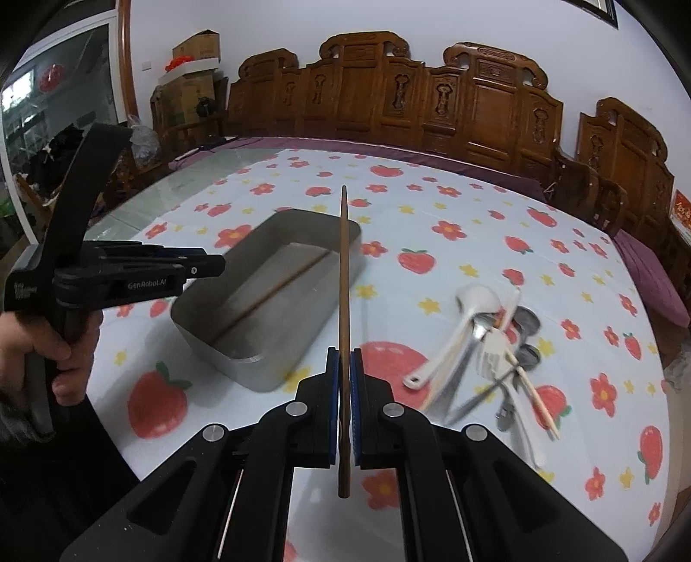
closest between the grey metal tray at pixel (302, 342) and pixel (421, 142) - the grey metal tray at pixel (302, 342)
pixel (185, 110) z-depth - 1297 mm
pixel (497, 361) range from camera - 210 mm
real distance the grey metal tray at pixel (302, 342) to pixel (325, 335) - 32 mm
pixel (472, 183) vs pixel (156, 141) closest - pixel (472, 183)
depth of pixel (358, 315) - 275 mm
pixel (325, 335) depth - 257 mm
